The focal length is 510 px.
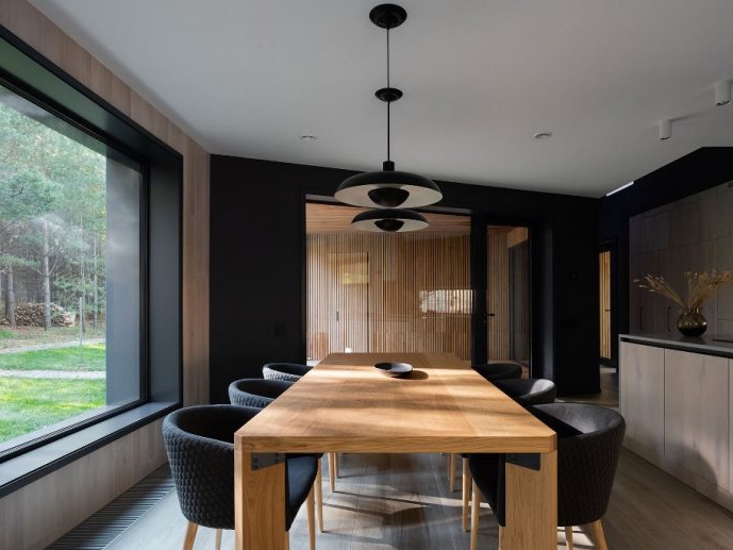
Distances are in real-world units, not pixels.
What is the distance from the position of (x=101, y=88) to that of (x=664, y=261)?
6.77m

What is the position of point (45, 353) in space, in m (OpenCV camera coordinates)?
(-1.84, 0.45, 2.98)

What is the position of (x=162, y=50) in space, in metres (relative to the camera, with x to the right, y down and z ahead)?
(-1.14, -1.25, 2.87)

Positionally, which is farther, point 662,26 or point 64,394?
point 64,394

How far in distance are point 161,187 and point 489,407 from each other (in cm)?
321

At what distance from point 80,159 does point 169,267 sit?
1041 millimetres

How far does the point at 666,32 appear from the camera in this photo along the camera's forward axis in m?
2.56

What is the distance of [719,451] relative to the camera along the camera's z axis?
2.92m

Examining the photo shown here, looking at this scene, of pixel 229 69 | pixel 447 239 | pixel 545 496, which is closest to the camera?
pixel 545 496

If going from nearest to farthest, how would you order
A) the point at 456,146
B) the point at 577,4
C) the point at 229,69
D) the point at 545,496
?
the point at 545,496, the point at 577,4, the point at 229,69, the point at 456,146

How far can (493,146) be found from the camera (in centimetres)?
456

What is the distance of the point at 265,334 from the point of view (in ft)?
16.3

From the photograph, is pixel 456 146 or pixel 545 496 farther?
pixel 456 146

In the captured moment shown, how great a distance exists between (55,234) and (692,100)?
13.9 feet

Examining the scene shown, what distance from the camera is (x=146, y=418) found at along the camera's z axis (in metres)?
3.62

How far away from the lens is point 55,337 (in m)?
3.07

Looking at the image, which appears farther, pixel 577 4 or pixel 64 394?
pixel 64 394

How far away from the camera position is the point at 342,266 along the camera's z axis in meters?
5.69

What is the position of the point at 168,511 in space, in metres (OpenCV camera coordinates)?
(-1.14, 1.36, 2.97)

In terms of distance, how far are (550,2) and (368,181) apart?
3.85 ft

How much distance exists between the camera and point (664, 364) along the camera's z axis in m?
3.47

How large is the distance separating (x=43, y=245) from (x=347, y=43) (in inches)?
80.8

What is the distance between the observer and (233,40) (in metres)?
2.74
